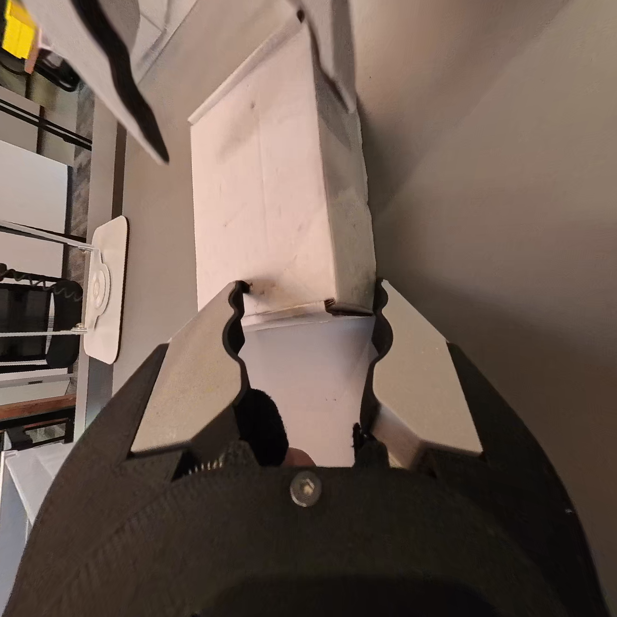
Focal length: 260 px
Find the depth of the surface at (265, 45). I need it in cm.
Depth: 14.3 centimetres.

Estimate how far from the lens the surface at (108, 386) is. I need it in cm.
That's 39.7 centimetres.

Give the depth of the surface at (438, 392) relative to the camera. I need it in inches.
Depth: 2.9 inches.

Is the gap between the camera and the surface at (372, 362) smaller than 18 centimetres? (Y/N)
Y

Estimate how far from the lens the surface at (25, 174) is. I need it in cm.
It's roughly 331.7 centimetres from the lens.

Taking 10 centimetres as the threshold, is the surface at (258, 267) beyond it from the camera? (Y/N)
Y

